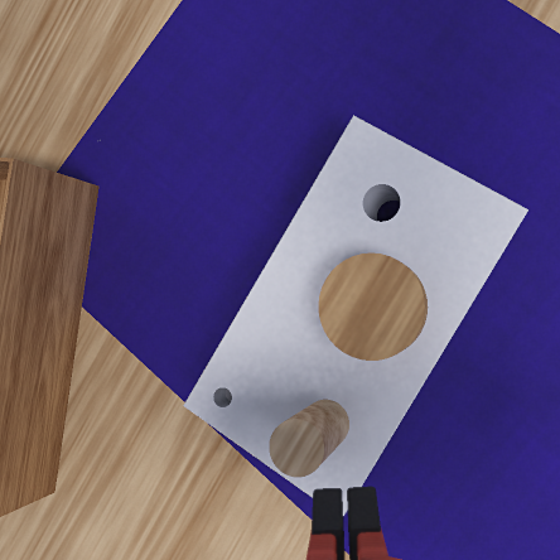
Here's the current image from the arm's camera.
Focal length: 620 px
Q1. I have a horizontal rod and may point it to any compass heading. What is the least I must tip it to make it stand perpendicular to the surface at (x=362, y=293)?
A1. 90°.

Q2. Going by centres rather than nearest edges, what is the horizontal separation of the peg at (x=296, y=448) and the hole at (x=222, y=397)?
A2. 1.8 inches.

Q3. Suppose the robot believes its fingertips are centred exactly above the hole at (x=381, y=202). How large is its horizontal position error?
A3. 3.6 inches.

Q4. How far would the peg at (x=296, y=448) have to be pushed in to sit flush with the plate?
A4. 1.8 inches.

